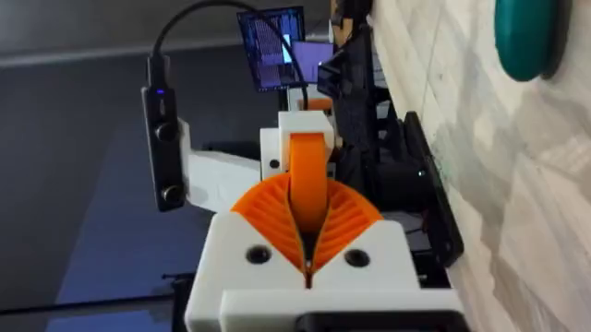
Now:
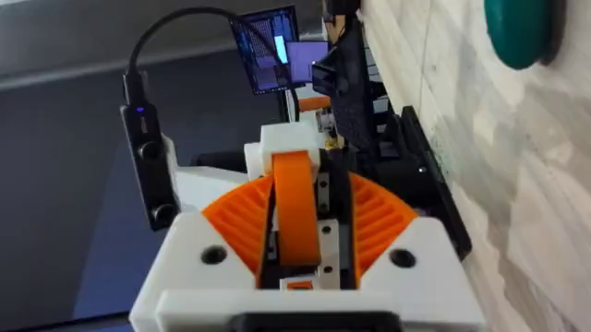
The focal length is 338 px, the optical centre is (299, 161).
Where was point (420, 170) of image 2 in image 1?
[419, 173]
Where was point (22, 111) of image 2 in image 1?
[21, 90]
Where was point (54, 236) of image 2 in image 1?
[44, 218]
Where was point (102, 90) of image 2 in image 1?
[104, 76]
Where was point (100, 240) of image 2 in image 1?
[91, 225]
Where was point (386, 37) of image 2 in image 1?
[394, 44]
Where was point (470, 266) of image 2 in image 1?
[461, 266]
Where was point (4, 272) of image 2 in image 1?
out of view
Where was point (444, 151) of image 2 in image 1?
[444, 156]
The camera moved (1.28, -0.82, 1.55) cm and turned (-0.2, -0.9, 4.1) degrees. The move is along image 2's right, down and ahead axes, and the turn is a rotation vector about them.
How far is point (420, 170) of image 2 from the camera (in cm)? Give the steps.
Same point in image 1: (419, 173)
Lens distortion: small
Without the rotation = (419, 173) rotated by (0.2, 0.9, -4.1) degrees = (426, 163)
Disparity in y = 163 - 170 = -7 px, too small to triangulate
Depth ~ 40.5 cm
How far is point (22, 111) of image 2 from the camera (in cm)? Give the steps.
Same point in image 1: (21, 90)
Lens distortion: small
Without the rotation = (21, 90) rotated by (0.2, 0.9, -4.1) degrees = (25, 109)
Disparity in x = 25 - 22 = 3 px, too small to triangulate
Depth ~ 259.4 cm
